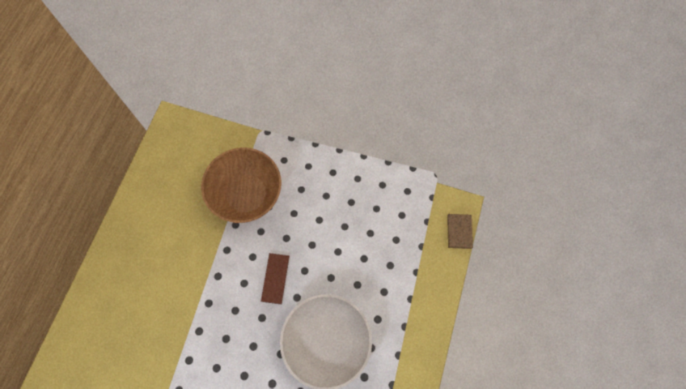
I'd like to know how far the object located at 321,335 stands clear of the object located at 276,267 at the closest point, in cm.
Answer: 3 centimeters.
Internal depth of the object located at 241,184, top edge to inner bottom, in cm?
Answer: 4 centimeters.
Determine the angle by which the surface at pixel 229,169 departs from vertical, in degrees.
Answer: 37°.
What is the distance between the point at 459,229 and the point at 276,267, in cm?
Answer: 29 centimeters.
